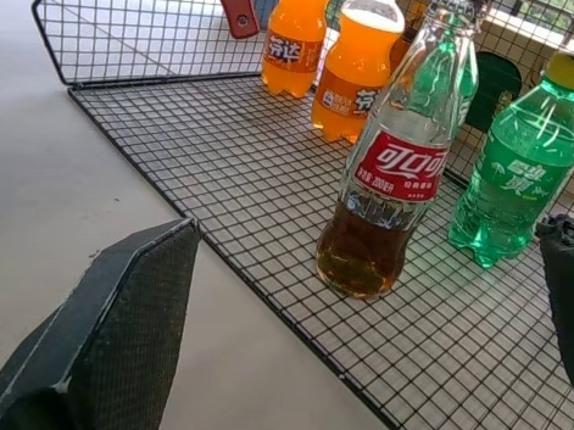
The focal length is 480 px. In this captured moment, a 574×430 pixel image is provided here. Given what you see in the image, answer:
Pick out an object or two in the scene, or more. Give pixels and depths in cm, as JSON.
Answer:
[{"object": "bottle", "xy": [394, 171], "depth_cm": 25.2}]

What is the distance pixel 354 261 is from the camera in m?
0.285

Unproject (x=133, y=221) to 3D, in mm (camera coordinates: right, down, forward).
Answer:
(-95, 4, 308)

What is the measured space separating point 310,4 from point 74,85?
227 mm

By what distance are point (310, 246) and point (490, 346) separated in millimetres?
129

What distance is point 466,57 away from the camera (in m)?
0.239

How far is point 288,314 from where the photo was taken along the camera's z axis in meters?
0.273

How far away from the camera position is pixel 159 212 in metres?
0.321

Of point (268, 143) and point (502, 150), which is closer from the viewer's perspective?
point (502, 150)

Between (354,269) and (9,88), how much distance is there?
31.6 centimetres

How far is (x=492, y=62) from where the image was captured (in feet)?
1.571

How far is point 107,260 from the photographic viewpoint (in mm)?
76

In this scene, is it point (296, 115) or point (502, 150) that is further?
point (296, 115)

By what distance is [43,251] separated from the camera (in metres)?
0.272

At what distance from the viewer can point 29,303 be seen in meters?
0.244

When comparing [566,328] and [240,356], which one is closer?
[566,328]

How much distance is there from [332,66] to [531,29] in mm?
233

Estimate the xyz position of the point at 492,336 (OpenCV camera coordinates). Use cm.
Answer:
(13.0, 7.7, 29.8)
